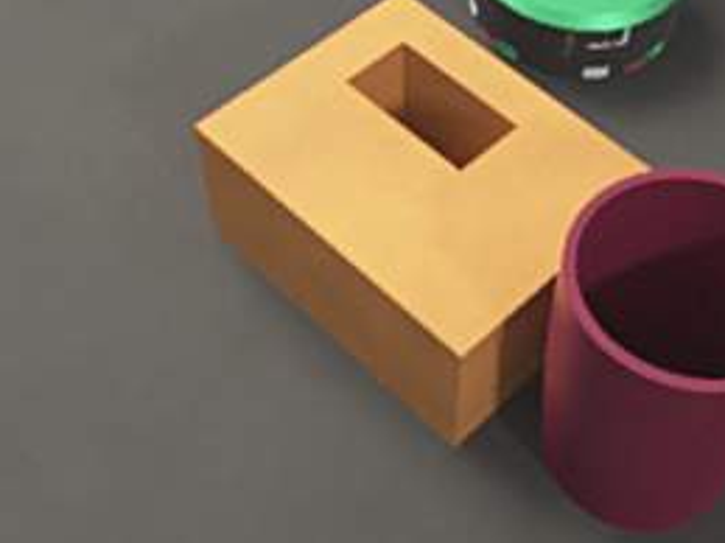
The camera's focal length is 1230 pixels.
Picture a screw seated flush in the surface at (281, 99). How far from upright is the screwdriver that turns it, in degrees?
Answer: About 0 degrees
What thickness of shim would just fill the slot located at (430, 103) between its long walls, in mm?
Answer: About 28 mm
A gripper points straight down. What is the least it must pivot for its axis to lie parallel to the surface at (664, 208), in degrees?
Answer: About 0 degrees
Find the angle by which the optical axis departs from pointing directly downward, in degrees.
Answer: About 34 degrees
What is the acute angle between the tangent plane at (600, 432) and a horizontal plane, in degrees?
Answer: About 88 degrees
